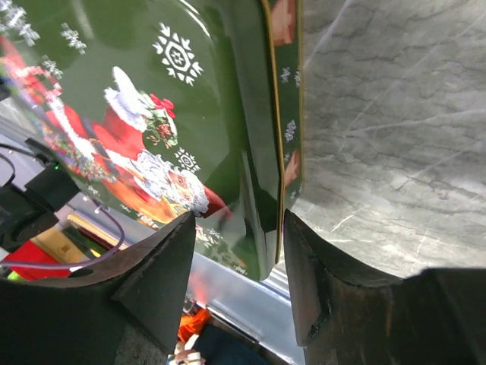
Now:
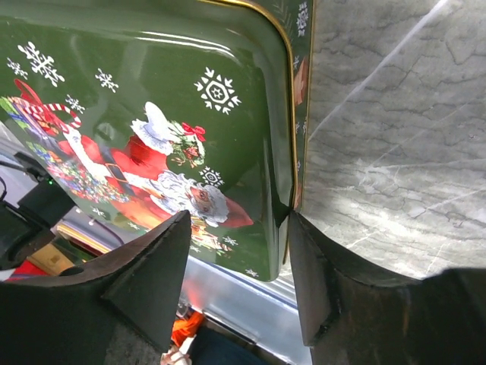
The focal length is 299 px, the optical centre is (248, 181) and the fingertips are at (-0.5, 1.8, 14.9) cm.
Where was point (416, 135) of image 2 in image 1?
[390, 88]
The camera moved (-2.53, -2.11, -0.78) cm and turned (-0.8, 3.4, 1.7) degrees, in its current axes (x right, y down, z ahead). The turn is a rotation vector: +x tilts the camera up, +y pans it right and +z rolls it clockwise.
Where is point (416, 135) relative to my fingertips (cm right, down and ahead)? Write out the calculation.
Match in image 1: (390, 88)
Lens distortion: small
With the camera's turn undone = (390, 88) rotated by (0.8, -3.4, -1.7) degrees = (367, 82)
Shift in y = 82 − 135 = -53 px
Pixels from centre = 82 − 181 = -99 px
Depth = (focal length × move down − pixels from centre × move ahead) ÷ shift = (299 × (-2.11) − (-99) × (-0.78)) ÷ (-53) = (-630.89 − 77.22) ÷ (-53) = -708.11 ÷ (-53) = 13.4 cm
Right of the camera = (x − centre x) × depth ÷ focal length = (416 − 248) × 13.4 ÷ 299 = 7.5 cm
Down from the camera = (y − centre y) × depth ÷ focal length = (135 − 181) × 13.4 ÷ 299 = -2.1 cm
From the fingertips = (right, down, depth) − fingertips = (7.5, -2.1, 13.4) − (-0.5, 1.8, 14.9) = (8.0, -3.9, -1.5) cm
Between the fingers? no
